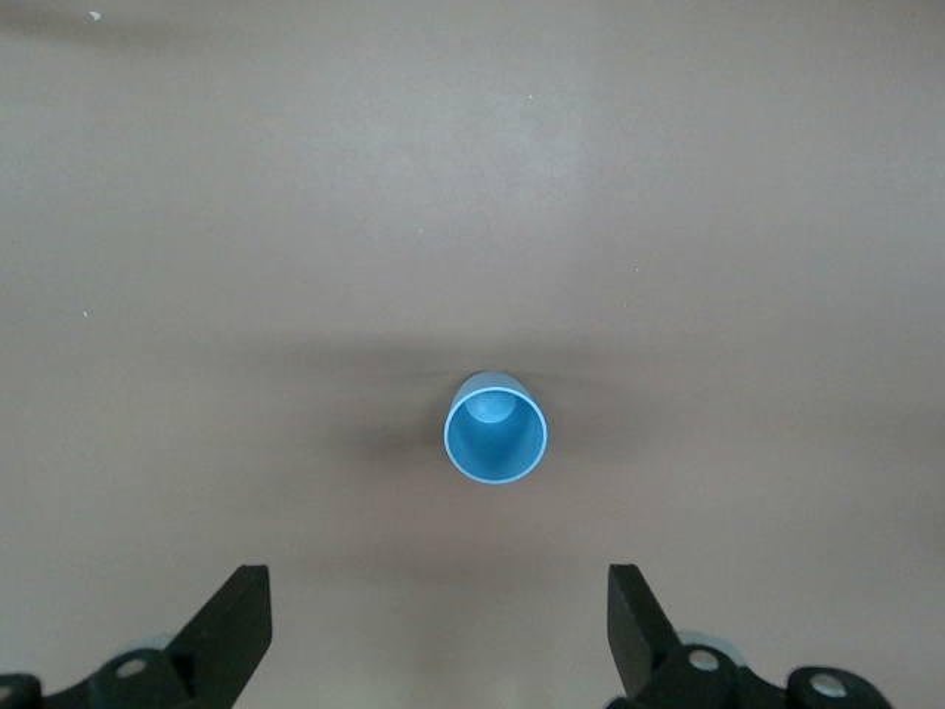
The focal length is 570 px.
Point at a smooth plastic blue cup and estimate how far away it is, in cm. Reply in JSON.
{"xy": [496, 429], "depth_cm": 53.6}
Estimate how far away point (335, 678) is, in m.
0.607
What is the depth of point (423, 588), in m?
0.584
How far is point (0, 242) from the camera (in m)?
0.491
